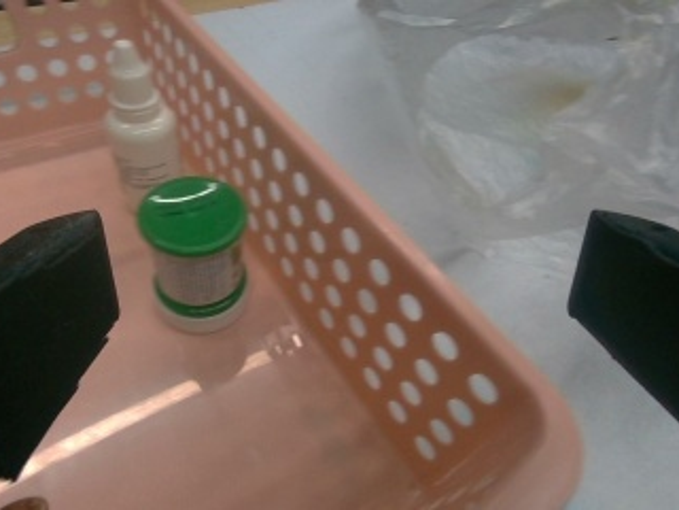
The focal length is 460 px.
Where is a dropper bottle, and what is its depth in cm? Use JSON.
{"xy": [141, 122], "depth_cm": 19.6}
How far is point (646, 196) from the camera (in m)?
0.296
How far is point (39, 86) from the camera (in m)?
0.244
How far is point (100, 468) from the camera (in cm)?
16.0
